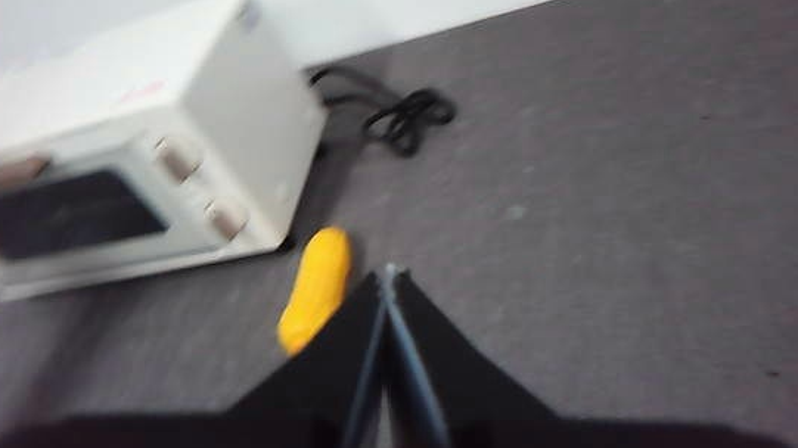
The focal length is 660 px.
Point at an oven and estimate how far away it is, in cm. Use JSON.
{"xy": [117, 140], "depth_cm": 54.1}
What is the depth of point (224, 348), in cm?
57.7
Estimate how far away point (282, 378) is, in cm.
8.7
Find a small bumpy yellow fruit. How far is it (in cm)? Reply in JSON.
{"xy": [314, 288], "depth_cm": 54.1}
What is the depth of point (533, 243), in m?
0.533
